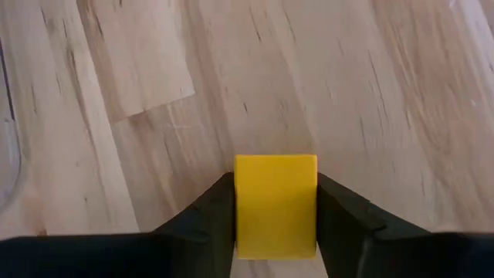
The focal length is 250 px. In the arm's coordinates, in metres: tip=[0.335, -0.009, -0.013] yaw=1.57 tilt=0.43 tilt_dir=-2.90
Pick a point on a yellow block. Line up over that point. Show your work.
Yellow block: at (275, 205)
Where the gripper would land: (276, 182)
Gap right in the picture ≈ 0.000 m
Gap up in the picture ≈ -0.006 m
Picture right, in the arm's axes = (cos(yaw), sin(yaw)) = (cos(1.57), sin(1.57)) = (0.001, 1.000)
Picture up, in the arm's axes = (-sin(yaw), cos(yaw)) = (-1.000, 0.001)
Move = gap right × picture right + gap up × picture up = 0.000 × (0.001, 1.000) + (-0.006) × (-1.000, 0.001) = (0.006, 0.000) m
Target = tip + move = (0.335, -0.009) + (0.006, 0.000) = (0.341, -0.009) m
Length of the move = √(0.006² + 0.000²) = 0.006 m
Lined up before moving (within 0.02 m)? 0.006 < 0.02, so yes
